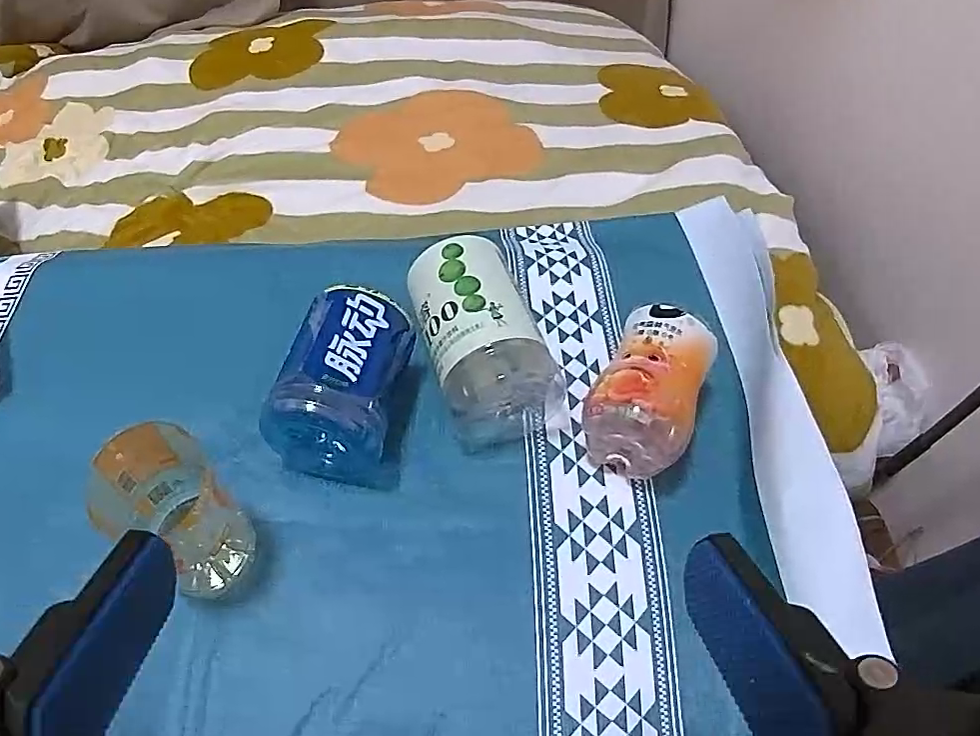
[request] Is the small orange cup located at [653, 390] farther from the left or right edge of the photo?
[a] left
[b] right
[reply] a
[request] Suppose a straight sweep across the picture passes the white-green cup located at [479, 335] and then the small orange cup located at [653, 390]. Does it end on the left or right side?
[a] right
[b] left
[reply] a
